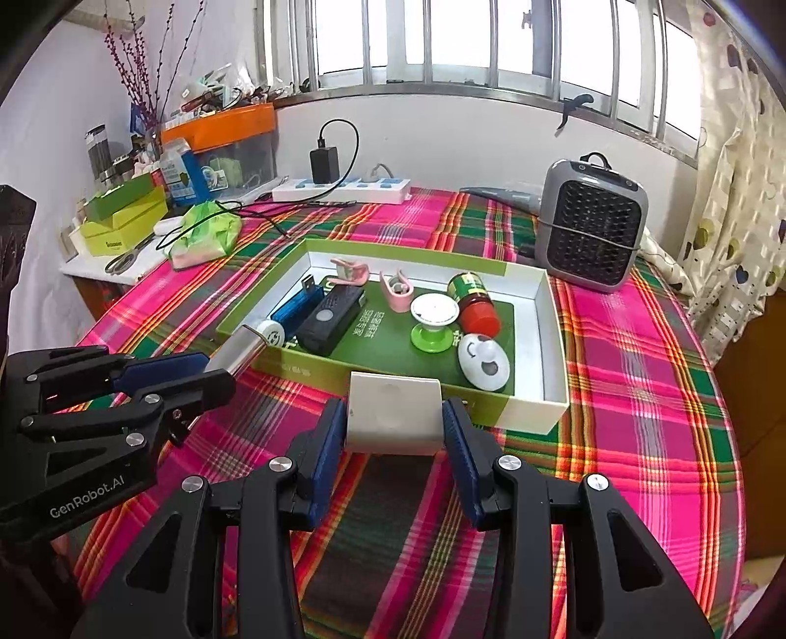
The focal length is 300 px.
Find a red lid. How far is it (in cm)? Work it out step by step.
Pixel: (479, 318)
Opposite edges: (460, 314), (500, 322)
Apparent size = √((500 − 460)² + (322 − 314)²) = 41 px
True size ≈ 3.0 cm
Depth = focal length × true size / apparent size = 300 × 3.0 / 41 = 22.0 cm
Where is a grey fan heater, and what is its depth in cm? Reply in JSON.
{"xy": [593, 212], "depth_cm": 22.7}
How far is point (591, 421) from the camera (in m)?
0.17
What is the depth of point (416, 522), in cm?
13.5
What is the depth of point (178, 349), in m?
0.23
